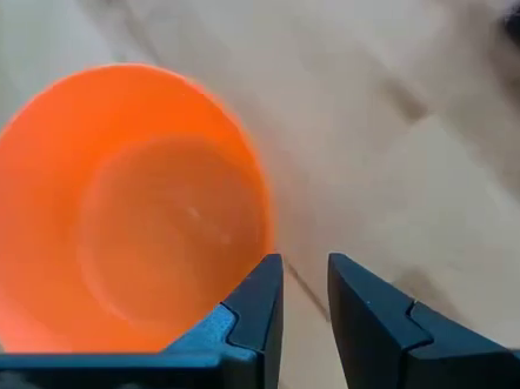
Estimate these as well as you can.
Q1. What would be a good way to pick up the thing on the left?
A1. Pinch it gently by the rim

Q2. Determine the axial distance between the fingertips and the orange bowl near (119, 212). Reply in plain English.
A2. That'd be 69 millimeters.

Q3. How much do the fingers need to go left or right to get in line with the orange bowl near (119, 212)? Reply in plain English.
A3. Roughly 84 millimeters left.

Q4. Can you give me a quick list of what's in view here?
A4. Orange bowl, pale wood-look surface, dark gripper fingers

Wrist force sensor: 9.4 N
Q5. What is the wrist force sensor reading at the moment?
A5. 9.4 N

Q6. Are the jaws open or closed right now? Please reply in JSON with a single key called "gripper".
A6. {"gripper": "open"}

